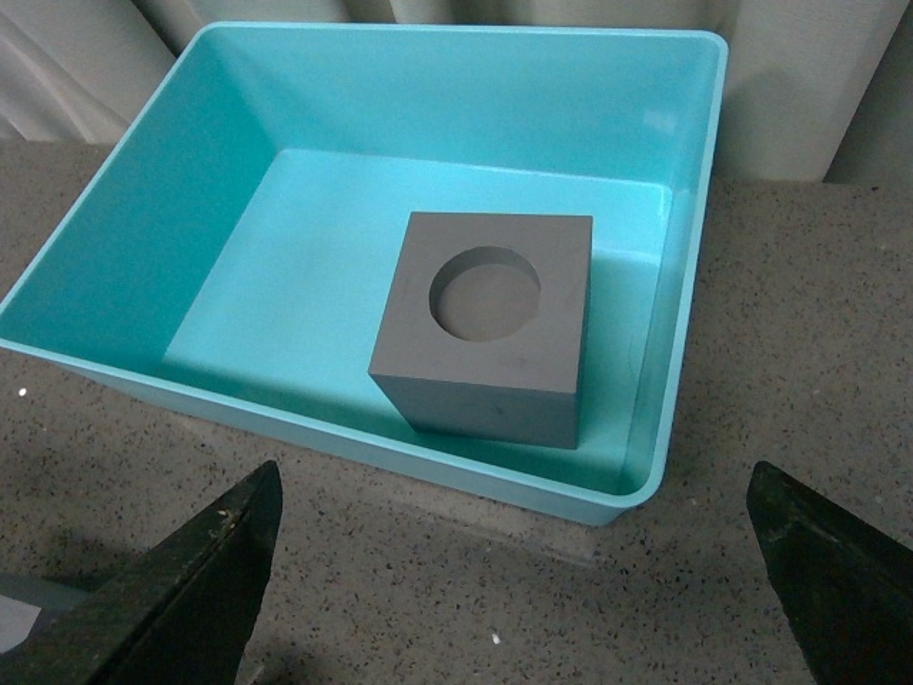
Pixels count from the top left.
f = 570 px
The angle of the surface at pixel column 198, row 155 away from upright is 1°.
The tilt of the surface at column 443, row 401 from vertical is 0°.
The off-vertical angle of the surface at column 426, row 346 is 90°.
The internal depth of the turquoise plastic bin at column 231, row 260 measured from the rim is 10 cm.
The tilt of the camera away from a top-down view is 30°.
